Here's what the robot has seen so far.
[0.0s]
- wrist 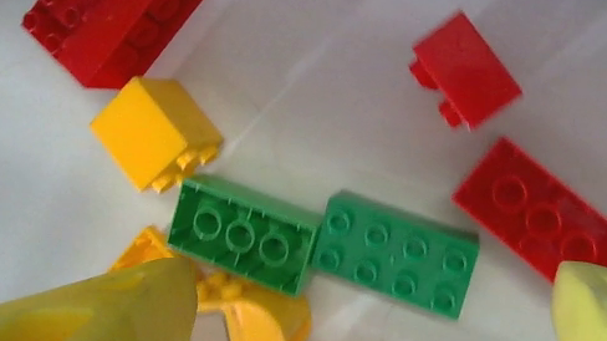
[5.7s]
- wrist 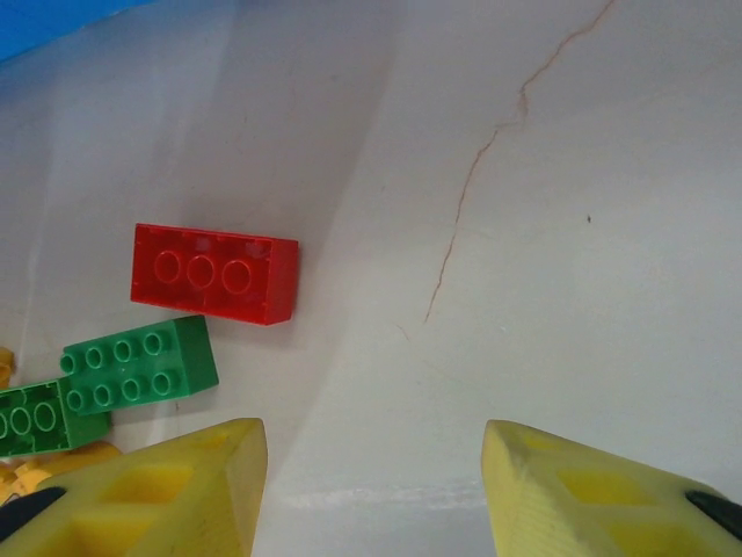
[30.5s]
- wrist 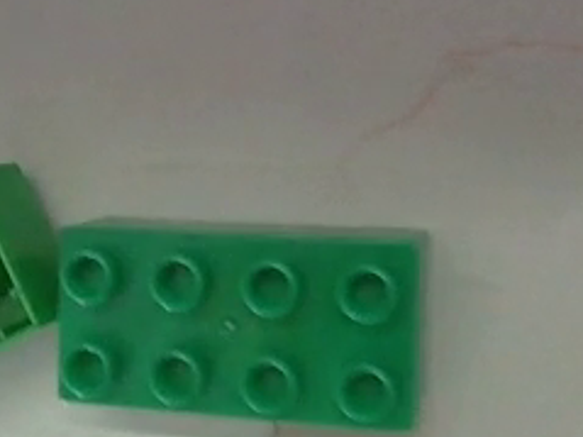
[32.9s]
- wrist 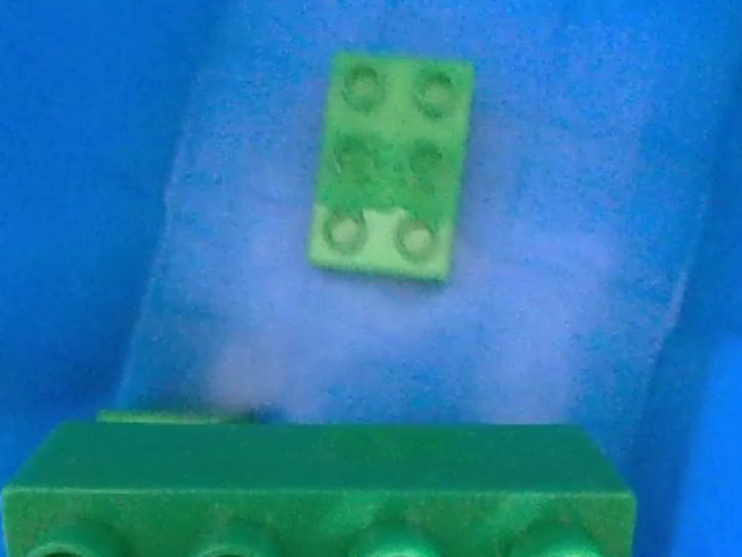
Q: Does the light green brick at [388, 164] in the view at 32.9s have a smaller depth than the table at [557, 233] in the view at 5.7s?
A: no
